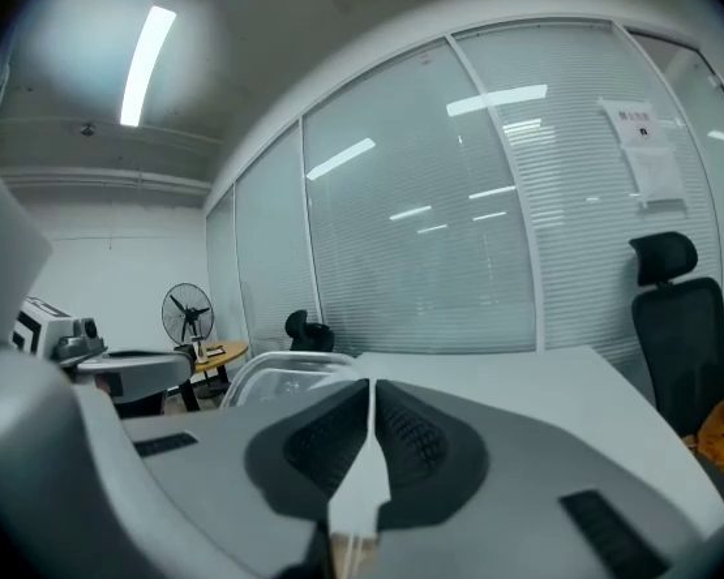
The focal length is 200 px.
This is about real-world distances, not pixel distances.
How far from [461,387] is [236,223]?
2159 mm

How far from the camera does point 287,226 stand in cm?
127.1

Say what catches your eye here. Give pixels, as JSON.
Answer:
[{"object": "paper notice", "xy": [652, 157]}]

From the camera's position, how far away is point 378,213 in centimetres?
90.2

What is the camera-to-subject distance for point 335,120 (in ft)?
3.222

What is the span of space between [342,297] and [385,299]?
0.859 ft

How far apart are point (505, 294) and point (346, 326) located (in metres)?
0.794

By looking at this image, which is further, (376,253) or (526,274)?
(376,253)

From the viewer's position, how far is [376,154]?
0.869 meters

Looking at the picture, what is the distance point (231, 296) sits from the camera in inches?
74.95

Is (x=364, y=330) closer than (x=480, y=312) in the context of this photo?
No

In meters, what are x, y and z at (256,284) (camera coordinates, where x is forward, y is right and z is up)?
(1.566, -0.891, 0.034)

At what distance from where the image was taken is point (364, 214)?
0.946 metres

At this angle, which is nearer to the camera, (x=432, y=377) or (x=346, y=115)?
(x=432, y=377)

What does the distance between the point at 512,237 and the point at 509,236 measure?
1.1cm

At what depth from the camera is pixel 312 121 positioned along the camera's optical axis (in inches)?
42.76

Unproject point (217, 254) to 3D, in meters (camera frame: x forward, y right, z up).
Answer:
(2.082, -1.749, 0.402)

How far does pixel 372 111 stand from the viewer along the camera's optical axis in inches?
33.32
